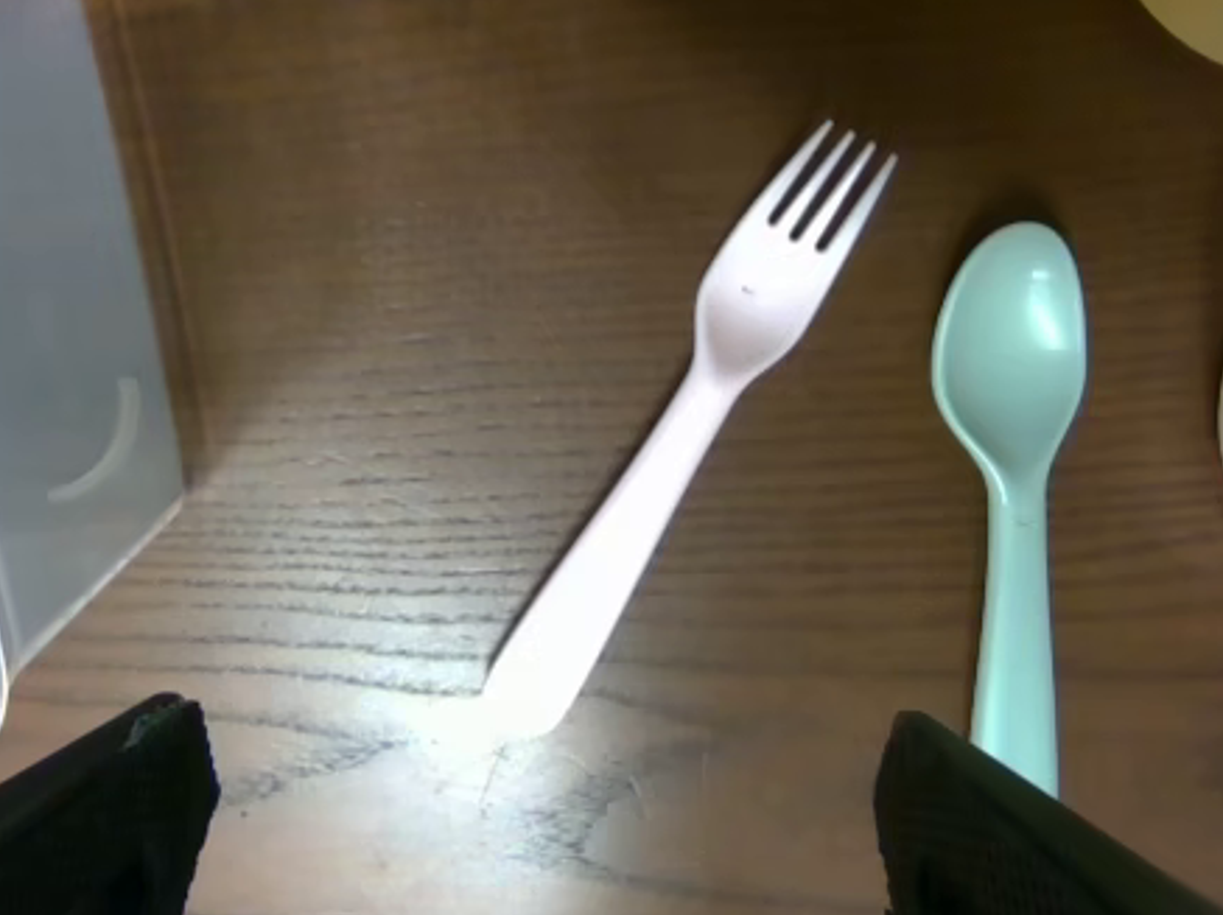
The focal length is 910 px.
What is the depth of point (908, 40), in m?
0.19
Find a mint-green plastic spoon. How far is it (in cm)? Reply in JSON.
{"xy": [1008, 342], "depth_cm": 19.7}
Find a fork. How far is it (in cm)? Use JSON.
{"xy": [773, 270], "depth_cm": 20.1}
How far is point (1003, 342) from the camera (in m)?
0.20
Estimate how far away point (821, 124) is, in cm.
19.7
